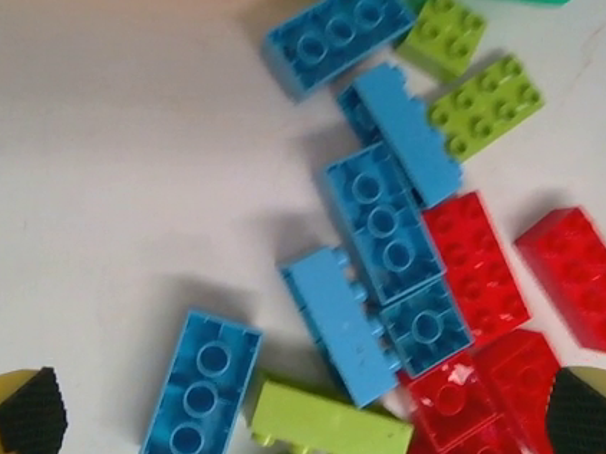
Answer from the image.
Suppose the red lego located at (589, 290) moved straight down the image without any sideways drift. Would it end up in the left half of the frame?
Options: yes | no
no
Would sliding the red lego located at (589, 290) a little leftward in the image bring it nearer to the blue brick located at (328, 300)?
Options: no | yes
yes
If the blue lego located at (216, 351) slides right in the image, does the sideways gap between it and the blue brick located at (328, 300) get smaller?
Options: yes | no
yes
